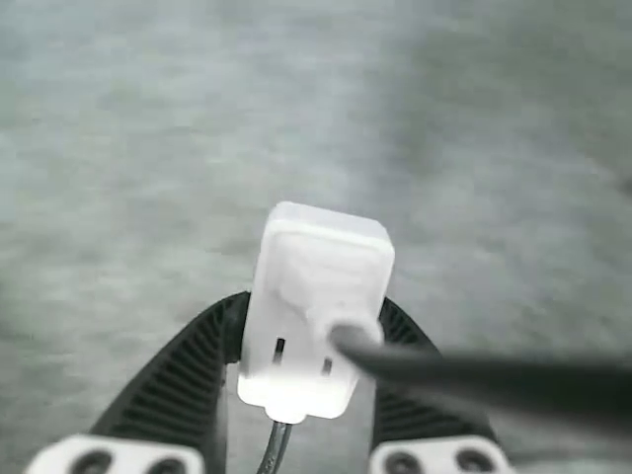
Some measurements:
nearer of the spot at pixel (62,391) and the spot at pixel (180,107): The spot at pixel (180,107)
